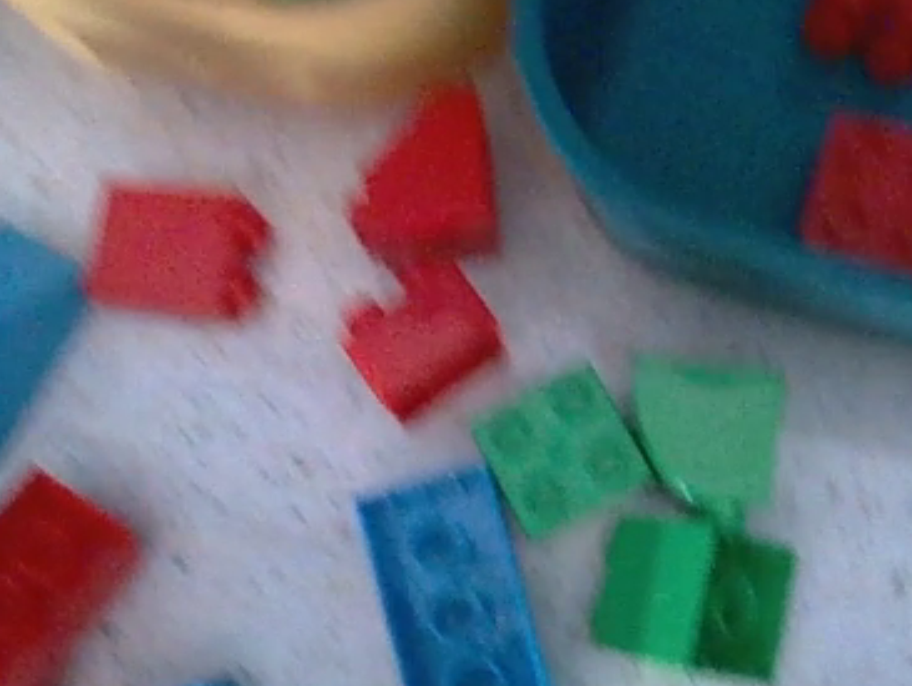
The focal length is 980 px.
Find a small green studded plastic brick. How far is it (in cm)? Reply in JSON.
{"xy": [559, 447], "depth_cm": 22.1}
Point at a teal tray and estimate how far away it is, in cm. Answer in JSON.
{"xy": [681, 93], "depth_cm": 24.0}
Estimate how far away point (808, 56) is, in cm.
23.7
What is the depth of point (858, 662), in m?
0.225
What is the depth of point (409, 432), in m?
0.247
